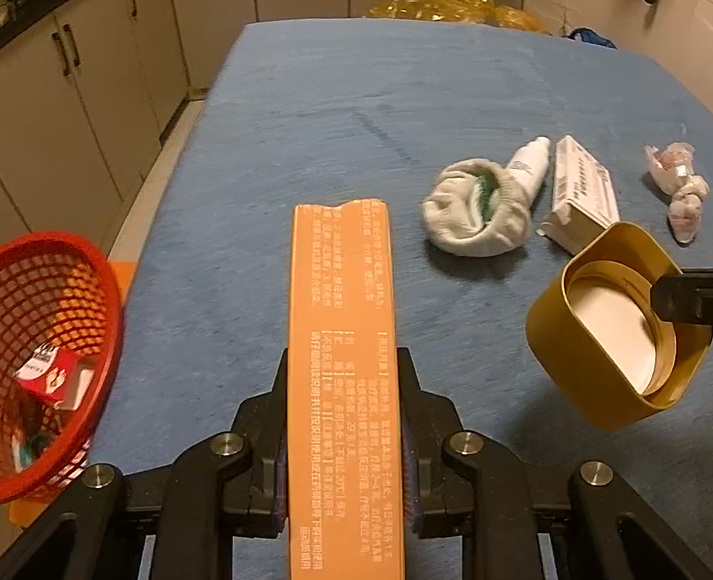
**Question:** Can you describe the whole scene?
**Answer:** A black gripper holds an orange box over a blue tabletop, with a yellow container held by a black piece at the right. A bundled pale cloth, a white tube, a white box and a knotted plastic bag lie on the table. A red basket with some discarded items stands at the left, in front of pale cabinets.

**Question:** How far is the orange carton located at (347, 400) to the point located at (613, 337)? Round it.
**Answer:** About 0.12m

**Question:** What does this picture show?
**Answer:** A black gripper holds an orange box with printed text above a blue table scattered with small items.

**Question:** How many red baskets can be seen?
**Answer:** There is one red basket.

